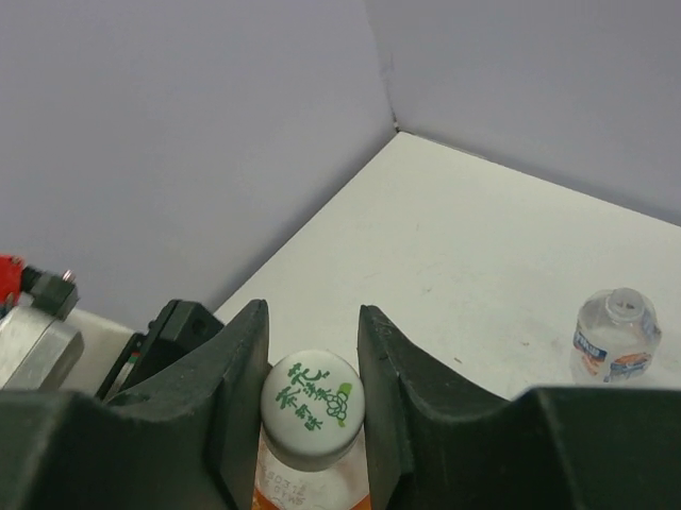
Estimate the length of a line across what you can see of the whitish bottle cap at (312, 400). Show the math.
Real span ≈ 3.3 cm
Opposite edges: (312, 351), (312, 471)
Span in the image = 471 - 351 = 120 px
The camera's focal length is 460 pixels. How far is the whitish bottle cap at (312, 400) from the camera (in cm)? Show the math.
Depth = focal length · real span / span in the image = 460 · 3.3 / 120 = 12.7 cm
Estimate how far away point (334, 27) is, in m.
0.76
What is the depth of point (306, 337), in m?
0.74
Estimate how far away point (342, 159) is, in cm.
90.9
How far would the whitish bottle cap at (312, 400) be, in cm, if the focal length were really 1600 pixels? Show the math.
Depth = focal length · real span / span in the image = 1600 · 3.3 / 120 = 44.0 cm
